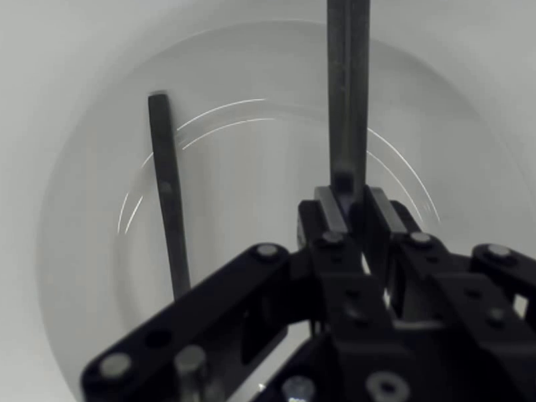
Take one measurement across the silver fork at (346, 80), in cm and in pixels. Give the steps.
Physical size ≈ 1.5 cm
Edge pixels: (327, 80), (368, 80)
Size in the image = 368 − 327 = 41 px
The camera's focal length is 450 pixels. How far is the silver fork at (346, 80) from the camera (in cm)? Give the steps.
Depth = focal length × physical size / size in the image = 450 × 1.5 / 41 = 16.5 cm
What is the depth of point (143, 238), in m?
0.256
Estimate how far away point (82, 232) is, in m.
0.250
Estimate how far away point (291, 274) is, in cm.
12.1
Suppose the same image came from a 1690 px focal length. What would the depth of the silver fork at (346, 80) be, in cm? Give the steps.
Depth = focal length × physical size / size in the image = 1690 × 1.5 / 41 = 61.8 cm
